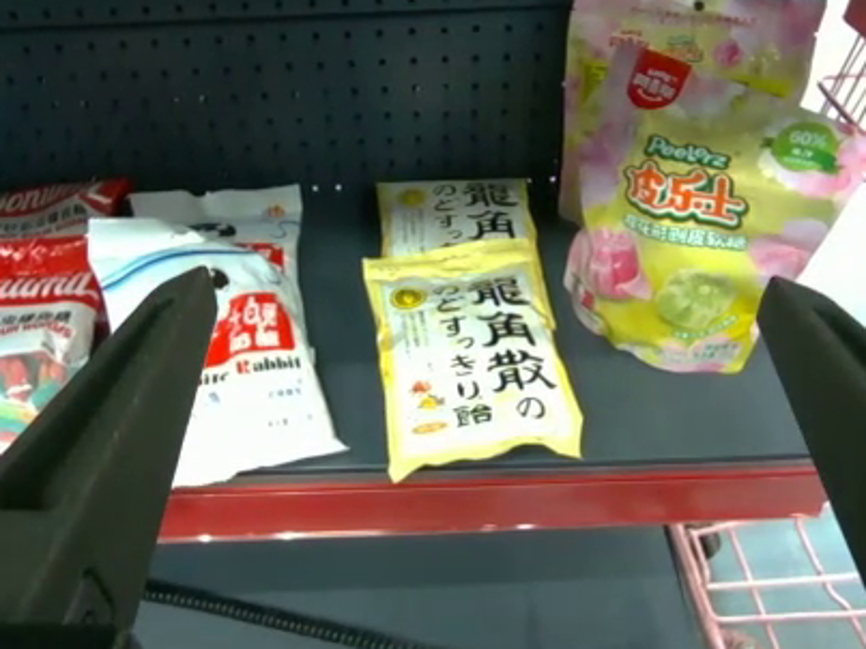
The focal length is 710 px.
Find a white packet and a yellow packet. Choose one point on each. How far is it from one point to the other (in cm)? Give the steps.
White packet: pixel (237, 327), depth: about 43.9 cm
Yellow packet: pixel (473, 349), depth: about 46.7 cm
Offset across the image: about 14.9 cm
Depth offset = 46.7 - 43.9 = 2.8 cm
Straight-line distance = sqrt(offset across the image^2 + depth offset^2) = sqrt(14.9^2 + 2.8^2) = 15.2 cm
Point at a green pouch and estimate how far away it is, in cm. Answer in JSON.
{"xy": [697, 185], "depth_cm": 41.3}
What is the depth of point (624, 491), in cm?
44.0
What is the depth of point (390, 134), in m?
0.567
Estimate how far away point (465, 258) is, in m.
0.528
